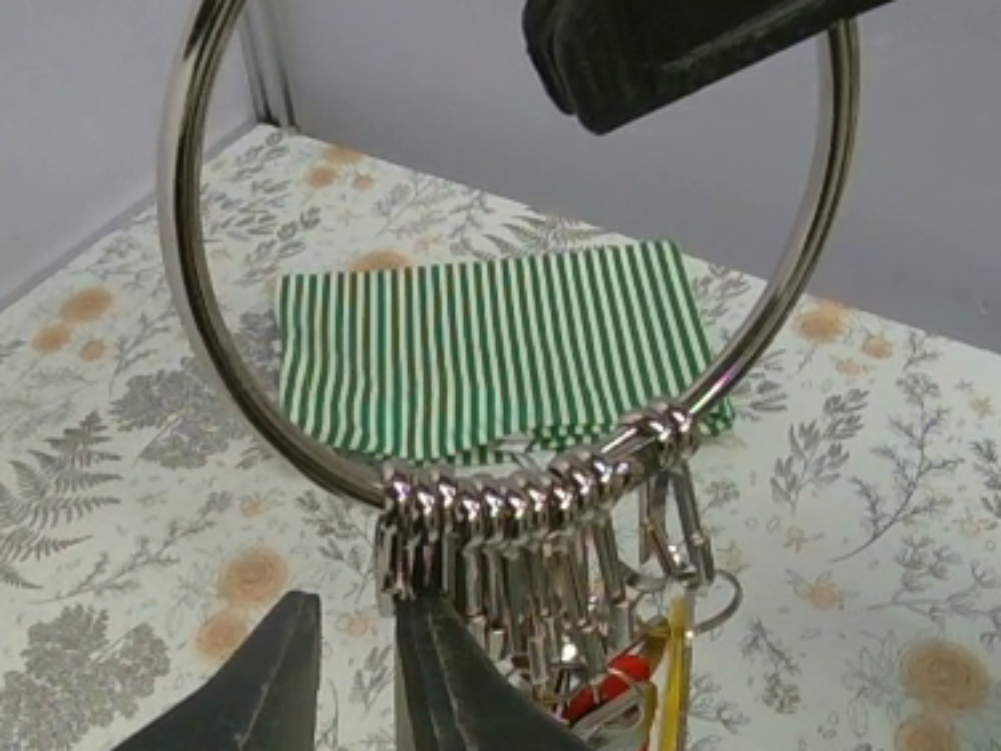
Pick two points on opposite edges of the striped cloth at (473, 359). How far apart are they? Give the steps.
True size ≈ 26.4 cm
Endpoints: (282, 377), (703, 339)
Apparent size = √((703 - 282)² + (377 - 339)²) = 423 px
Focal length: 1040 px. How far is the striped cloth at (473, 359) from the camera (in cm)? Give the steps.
Distance from the camera = focal length × true size / apparent size = 1040 × 26.4 / 423 = 64.9 cm
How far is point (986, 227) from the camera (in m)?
0.639
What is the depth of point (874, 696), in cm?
49.3
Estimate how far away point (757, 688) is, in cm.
50.3
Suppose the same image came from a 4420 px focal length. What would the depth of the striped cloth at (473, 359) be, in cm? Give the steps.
Distance from the camera = focal length × true size / apparent size = 4420 × 26.4 / 423 = 275.9 cm
